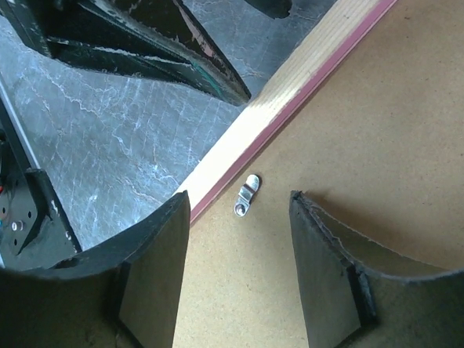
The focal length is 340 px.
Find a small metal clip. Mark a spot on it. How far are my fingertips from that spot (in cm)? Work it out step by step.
Where the fingertips would meet: at (239, 199), depth ~ 15.0 cm
Small metal clip: at (247, 195), depth ~ 16.8 cm
Ahead = object depth - fingertip depth = 16.8 - 15.0 = 1.8 cm
Right of the fingertips ~ 0.4 cm
Down from the fingertips ~ 0.0 cm
Straight-line distance = sqrt(ahead**2 + right**2 + down**2) = sqrt(1.8**2 + 0.4**2 + 0.0**2) = 1.8 cm
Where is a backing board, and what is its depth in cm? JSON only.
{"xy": [422, 113], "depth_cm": 12.5}
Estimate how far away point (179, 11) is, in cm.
9.8
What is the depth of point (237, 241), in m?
0.173
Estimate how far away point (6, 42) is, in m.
0.370
